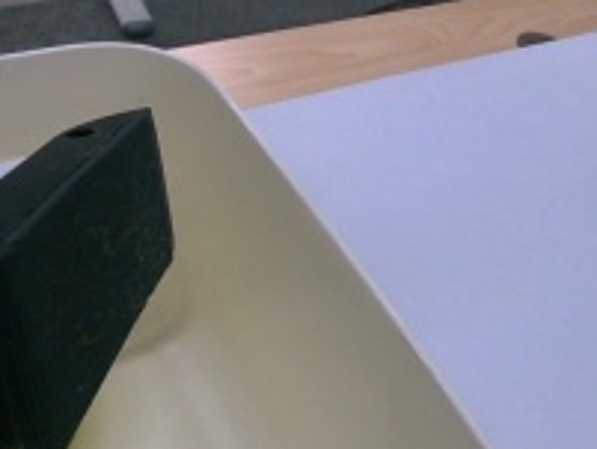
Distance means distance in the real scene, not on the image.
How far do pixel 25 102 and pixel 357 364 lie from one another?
0.423 ft

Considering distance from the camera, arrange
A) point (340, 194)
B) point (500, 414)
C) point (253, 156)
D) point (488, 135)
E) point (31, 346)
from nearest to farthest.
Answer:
point (31, 346) < point (253, 156) < point (500, 414) < point (340, 194) < point (488, 135)

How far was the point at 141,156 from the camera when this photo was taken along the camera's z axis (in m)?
0.089

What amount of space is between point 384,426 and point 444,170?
0.803 ft

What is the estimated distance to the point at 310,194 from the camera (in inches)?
14.48

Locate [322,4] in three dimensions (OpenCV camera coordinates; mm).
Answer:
(65, -582, 1692)

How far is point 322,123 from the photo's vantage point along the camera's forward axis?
1.334ft

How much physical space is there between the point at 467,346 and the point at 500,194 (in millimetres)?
113

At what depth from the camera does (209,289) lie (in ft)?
0.911

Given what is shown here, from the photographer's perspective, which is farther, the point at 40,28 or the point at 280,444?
the point at 40,28

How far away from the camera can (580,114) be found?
17.40 inches

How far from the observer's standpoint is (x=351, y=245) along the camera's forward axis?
34.6 centimetres

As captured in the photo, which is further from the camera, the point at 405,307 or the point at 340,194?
the point at 340,194

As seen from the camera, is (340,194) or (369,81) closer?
(340,194)

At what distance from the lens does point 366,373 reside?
170 mm

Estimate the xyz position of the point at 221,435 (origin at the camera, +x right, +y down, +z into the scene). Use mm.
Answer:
(-30, 85, 273)

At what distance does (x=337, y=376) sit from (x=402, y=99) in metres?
0.279

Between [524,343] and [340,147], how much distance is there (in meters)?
0.160

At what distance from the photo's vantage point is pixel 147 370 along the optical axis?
292 millimetres

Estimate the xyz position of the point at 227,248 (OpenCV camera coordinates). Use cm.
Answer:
(-2.4, 0.8, 23.7)

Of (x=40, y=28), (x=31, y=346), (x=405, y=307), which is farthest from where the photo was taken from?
(x=40, y=28)

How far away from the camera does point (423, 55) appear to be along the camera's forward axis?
19.94 inches

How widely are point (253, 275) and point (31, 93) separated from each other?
0.088 metres
